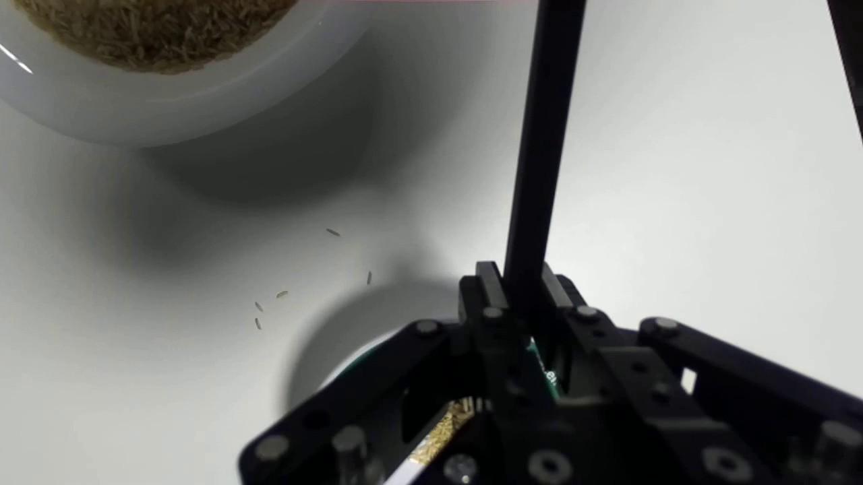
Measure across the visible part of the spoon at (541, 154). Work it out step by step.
Physical span ≈ 1.2 cm
Edge pixels: (519, 151), (561, 157)
Apparent span = √((561 - 519)² + (157 - 151)²) = 42 px
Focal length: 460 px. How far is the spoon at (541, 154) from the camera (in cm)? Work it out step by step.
Depth = focal length × physical span / apparent span = 460 × 1.2 / 42 = 13.1 cm
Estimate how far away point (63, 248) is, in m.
0.251
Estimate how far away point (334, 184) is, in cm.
26.1
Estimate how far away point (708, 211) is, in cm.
29.5
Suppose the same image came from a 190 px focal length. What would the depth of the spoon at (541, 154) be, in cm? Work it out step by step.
Depth = focal length × physical span / apparent span = 190 × 1.2 / 42 = 5.4 cm
